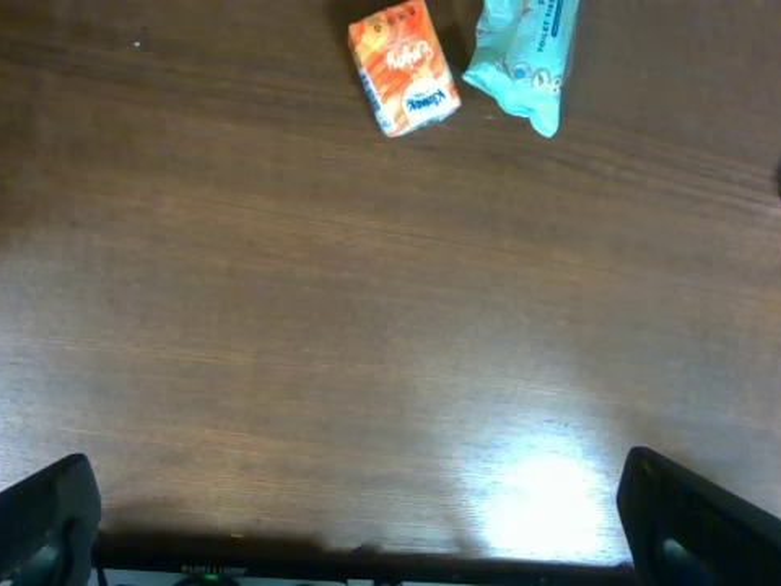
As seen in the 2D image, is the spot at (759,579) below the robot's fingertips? Yes.
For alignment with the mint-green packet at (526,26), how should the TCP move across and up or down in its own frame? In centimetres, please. Move 10.5 cm to the right and 7.8 cm up.
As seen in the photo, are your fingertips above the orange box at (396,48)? No.
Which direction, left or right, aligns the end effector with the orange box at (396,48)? My answer: right.
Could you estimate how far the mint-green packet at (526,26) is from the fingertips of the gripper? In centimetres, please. roughly 33.2 cm
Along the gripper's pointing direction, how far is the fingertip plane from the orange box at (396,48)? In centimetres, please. The orange box at (396,48) is 30.6 cm ahead.
